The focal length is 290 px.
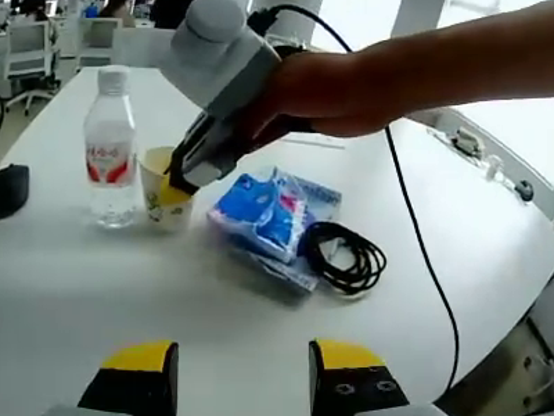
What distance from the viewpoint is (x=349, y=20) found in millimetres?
3467

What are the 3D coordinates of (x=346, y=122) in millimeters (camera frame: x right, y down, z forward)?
(49, -59, 193)

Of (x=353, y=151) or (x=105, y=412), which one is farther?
(x=353, y=151)

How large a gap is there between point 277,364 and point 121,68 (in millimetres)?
298

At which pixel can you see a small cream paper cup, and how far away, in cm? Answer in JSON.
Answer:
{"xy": [162, 194], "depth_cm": 27.7}

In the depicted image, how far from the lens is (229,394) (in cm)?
19.2

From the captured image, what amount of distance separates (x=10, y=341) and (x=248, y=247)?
0.835ft

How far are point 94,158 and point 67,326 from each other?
0.156 metres

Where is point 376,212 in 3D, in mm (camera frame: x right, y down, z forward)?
(174, 8, 493)

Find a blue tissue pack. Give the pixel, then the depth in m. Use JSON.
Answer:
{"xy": [269, 218], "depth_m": 0.329}

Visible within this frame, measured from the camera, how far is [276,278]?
1.014 ft

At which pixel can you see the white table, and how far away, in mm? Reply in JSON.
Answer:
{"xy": [71, 301], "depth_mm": 204}

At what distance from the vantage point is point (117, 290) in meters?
0.233

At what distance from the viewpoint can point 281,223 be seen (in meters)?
0.353

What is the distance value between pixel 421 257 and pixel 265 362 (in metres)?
0.319

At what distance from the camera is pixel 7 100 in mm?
1936

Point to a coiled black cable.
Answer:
[344,257]

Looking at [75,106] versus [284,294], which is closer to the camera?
[284,294]

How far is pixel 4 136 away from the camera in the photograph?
5.109 feet

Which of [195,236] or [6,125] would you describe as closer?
[195,236]

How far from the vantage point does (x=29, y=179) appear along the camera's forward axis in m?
0.300
